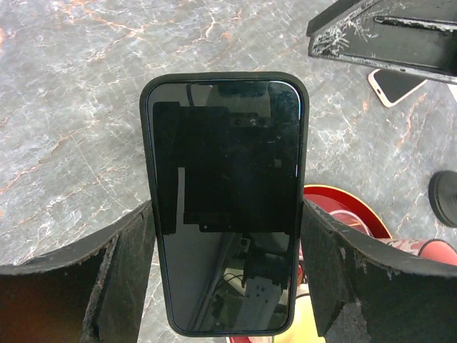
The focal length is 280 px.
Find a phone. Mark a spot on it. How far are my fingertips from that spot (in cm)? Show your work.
Where the fingertips would meet: pixel (229, 207), depth ≈ 14.9 cm
Phone: pixel (224, 133), depth ≈ 12.8 cm
Forward = object depth - fingertip depth = 12.8 - 14.9 = -2.1 cm
Right of the fingertips ≈ -0.2 cm
Down from the fingertips ≈ -3.6 cm
Total distance = √(forward² + right² + down²) = √((-2.1)² + (-0.2)² + (-3.6)²) = 4.2 cm
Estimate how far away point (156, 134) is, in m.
0.126
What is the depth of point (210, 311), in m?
0.159
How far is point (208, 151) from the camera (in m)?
0.130
